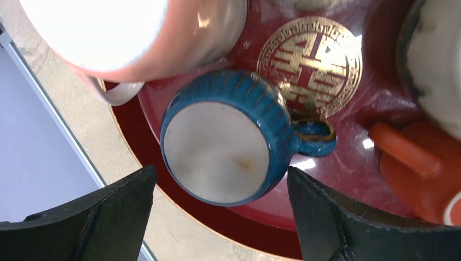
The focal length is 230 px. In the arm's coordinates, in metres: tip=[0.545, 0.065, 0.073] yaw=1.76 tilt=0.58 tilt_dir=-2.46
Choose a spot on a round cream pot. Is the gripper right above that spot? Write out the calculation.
Round cream pot: at (435, 60)
Going straight down, the gripper lands at: (221, 170)
Gap right in the picture ≈ 0.094 m
Gap up in the picture ≈ 0.070 m
Picture right, in the arm's axes = (cos(yaw), sin(yaw)) = (cos(1.76), sin(1.76)) = (-0.188, 0.982)
Picture up, in the arm's axes = (-sin(yaw), cos(yaw)) = (-0.982, -0.188)
Move = gap right × picture right + gap up × picture up = 0.094 × (-0.188, 0.982) + 0.070 × (-0.982, -0.188) = (-0.086, 0.079) m
New position = tip + move = (0.545, 0.065) + (-0.086, 0.079) = (0.459, 0.144) m
Length of the move = √((-0.086)² + 0.079²) = 0.117 m
Lined up (within 0.02 m)? 0.117 ≥ 0.02, so no
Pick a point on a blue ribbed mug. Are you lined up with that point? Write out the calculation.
Blue ribbed mug: at (223, 147)
Going straight down, the gripper lands at: (221, 170)
Gap right in the picture ≈ 0.007 m
Gap up in the picture ≈ 0.024 m
Picture right, in the arm's axes = (cos(yaw), sin(yaw)) = (cos(1.76), sin(1.76)) = (-0.188, 0.982)
Picture up, in the arm's axes = (-sin(yaw), cos(yaw)) = (-0.982, -0.188)
Move = gap right × picture right + gap up × picture up = 0.007 × (-0.188, 0.982) + 0.024 × (-0.982, -0.188) = (-0.025, 0.002) m
New position = tip + move = (0.545, 0.065) + (-0.025, 0.002) = (0.520, 0.067) m
Length of the move = √((-0.025)² + 0.002²) = 0.025 m
Lined up (within 0.02 m)? 0.025 ≥ 0.02, so no
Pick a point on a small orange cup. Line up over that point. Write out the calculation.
Small orange cup: at (418, 174)
Going straight down, the gripper lands at: (221, 170)
Gap right in the picture ≈ 0.112 m
Gap up in the picture ≈ 0.008 m
Picture right, in the arm's axes = (cos(yaw), sin(yaw)) = (cos(1.76), sin(1.76)) = (-0.188, 0.982)
Picture up, in the arm's axes = (-sin(yaw), cos(yaw)) = (-0.982, -0.188)
Move = gap right × picture right + gap up × picture up = 0.112 × (-0.188, 0.982) + 0.008 × (-0.982, -0.188) = (-0.029, 0.108) m
New position = tip + move = (0.545, 0.065) + (-0.029, 0.108) = (0.516, 0.173) m
Length of the move = √((-0.029)² + 0.108²) = 0.112 m
Lined up to begin with (within 0.02 m)? 0.112 ≥ 0.02, so no
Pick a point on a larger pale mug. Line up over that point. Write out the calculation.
Larger pale mug: at (136, 32)
Going straight down, the gripper lands at: (221, 170)
Gap right in the picture ≈ -0.017 m
Gap up in the picture ≈ 0.079 m
Picture right, in the arm's axes = (cos(yaw), sin(yaw)) = (cos(1.76), sin(1.76)) = (-0.188, 0.982)
Picture up, in the arm's axes = (-sin(yaw), cos(yaw)) = (-0.982, -0.188)
Move = gap right × picture right + gap up × picture up = -0.017 × (-0.188, 0.982) + 0.079 × (-0.982, -0.188) = (-0.074, -0.032) m
New position = tip + move = (0.545, 0.065) + (-0.074, -0.032) = (0.471, 0.033) m
Length of the move = √((-0.074)² + (-0.032)²) = 0.081 m
Lined up to begin with (within 0.02 m)? 0.081 ≥ 0.02, so no
